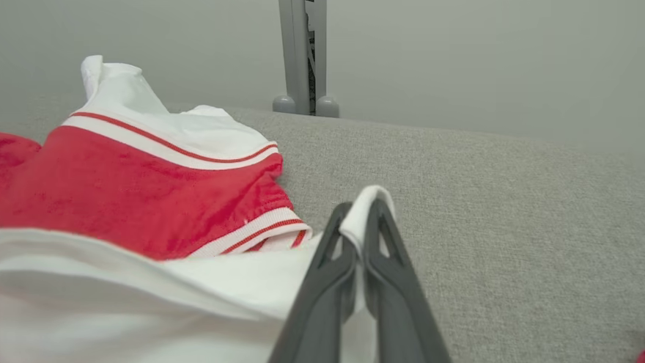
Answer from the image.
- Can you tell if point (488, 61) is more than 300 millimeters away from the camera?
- yes
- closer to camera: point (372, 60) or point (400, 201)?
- point (400, 201)
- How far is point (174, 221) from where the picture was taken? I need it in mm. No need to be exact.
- 196 millimeters
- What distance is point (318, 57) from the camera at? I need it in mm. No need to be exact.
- 542 millimeters
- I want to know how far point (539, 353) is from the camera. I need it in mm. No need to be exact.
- 160 millimeters
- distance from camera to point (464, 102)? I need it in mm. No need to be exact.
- 538 millimeters
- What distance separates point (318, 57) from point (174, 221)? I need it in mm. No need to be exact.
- 410 millimeters
